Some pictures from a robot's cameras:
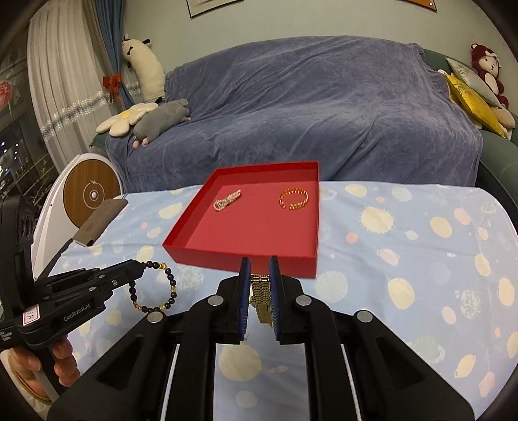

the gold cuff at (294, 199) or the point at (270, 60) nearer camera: The gold cuff at (294, 199).
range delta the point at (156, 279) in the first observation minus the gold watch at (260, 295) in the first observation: 0.179 meters.
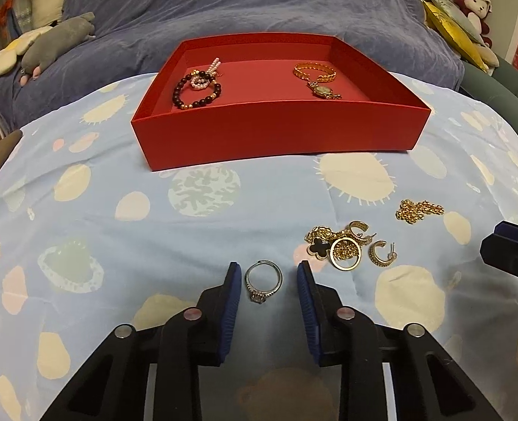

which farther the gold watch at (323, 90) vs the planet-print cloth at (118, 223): The gold watch.
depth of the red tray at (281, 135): 0.166 meters.
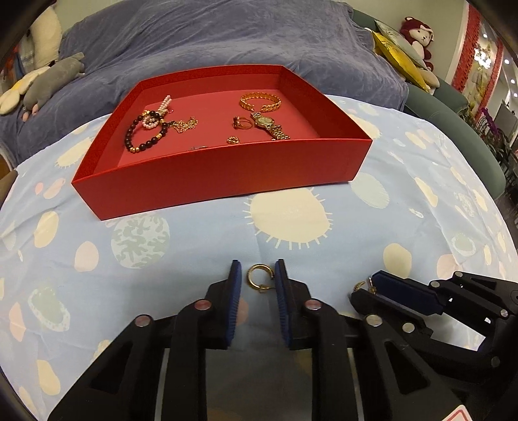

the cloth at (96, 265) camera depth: 0.114 meters.
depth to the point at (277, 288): 0.107 meters.
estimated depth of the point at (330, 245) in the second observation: 0.138 meters.
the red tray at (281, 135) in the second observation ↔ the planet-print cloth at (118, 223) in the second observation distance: 0.134 meters.
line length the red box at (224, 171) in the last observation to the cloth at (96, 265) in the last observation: 0.124 meters.
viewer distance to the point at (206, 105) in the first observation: 1.247 meters.
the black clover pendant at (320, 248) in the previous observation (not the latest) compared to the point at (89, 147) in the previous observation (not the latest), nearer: The black clover pendant at (320, 248) in the previous observation (not the latest).
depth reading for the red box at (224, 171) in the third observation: 0.135 meters.
